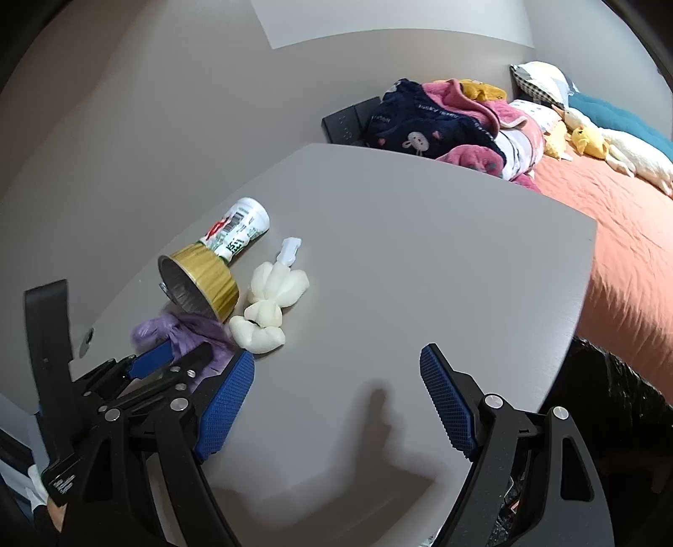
Is the spot at (278,224) or the spot at (337,332) the nearer one?
The spot at (337,332)

nearer the camera? the spot at (356,252) or the spot at (133,257)
The spot at (356,252)

Camera-wise, the spot at (241,268) or the spot at (304,145), which is closer?
The spot at (241,268)

Kindly provide the distance between the spot at (241,268) and the spot at (278,224).
69 millimetres

From the camera, how far is the spot at (240,456)?
132 millimetres

What distance is there between the spot at (304,145) and the spot at (240,456)?
510 millimetres

